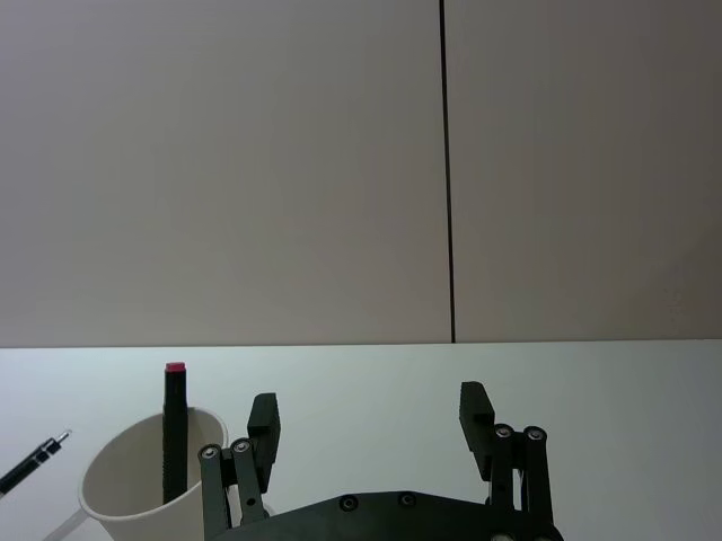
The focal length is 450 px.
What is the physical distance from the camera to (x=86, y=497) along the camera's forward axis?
0.861 feet

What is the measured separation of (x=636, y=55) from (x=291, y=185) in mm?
346

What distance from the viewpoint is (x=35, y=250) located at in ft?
1.906

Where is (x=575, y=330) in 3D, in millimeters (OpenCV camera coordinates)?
(255, 70, 518)

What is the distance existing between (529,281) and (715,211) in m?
0.185

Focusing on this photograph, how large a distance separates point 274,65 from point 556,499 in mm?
463

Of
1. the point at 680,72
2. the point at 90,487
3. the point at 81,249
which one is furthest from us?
the point at 81,249

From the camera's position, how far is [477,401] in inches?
6.49

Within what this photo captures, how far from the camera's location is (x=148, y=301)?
591 mm

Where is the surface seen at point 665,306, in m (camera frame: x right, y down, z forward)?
(0.338, 0.039, 0.486)

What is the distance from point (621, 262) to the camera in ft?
1.547

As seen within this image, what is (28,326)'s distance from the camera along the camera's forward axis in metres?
0.644

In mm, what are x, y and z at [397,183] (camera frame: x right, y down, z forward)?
(41, -93, 470)

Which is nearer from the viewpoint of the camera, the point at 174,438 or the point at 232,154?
the point at 174,438

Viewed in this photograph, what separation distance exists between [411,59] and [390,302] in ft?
0.877

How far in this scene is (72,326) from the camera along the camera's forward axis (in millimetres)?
631

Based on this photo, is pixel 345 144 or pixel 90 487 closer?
pixel 90 487

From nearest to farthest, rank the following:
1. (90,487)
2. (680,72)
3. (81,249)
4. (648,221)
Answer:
(90,487), (680,72), (648,221), (81,249)

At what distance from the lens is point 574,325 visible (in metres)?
0.515

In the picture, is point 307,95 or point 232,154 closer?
point 307,95

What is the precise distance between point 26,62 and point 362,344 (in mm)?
489

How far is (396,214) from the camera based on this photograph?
1.595 ft

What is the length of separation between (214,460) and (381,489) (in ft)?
0.894
